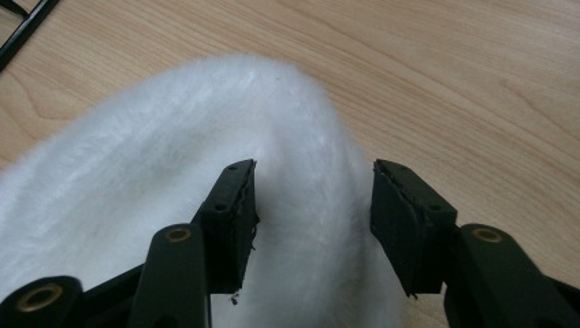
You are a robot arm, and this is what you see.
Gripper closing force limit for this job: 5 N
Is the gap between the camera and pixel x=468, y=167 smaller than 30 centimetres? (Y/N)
Y
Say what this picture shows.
A black two-jaw gripper is positioned around part of a fluffy white fabric item on a wood-grain surface.
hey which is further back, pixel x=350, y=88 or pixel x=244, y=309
pixel x=350, y=88
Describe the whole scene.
A soft, fuzzy white fabric item lies on a light brown wood-grain surface, filling much of the left and centre of the view. Two black gripper jaws reach in from the bottom, one on either side of a raised part of the fabric. A thin black object is partly visible in the top left corner.
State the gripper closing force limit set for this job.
5 N
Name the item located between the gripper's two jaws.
A fluffy white piece of fabric
